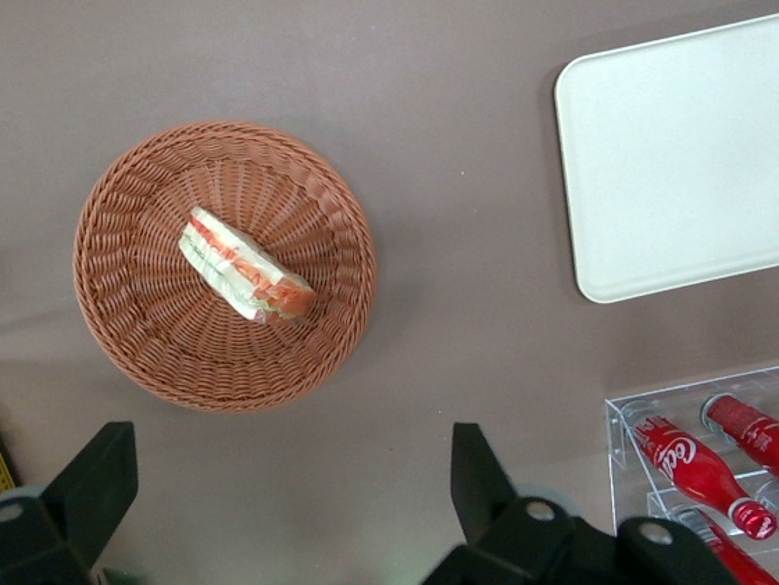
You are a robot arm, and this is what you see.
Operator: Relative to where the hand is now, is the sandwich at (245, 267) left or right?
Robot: left
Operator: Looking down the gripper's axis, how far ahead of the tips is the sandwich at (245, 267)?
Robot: 0.313 m
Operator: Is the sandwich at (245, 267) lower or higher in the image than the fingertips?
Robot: higher
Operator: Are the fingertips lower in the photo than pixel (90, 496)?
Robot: no
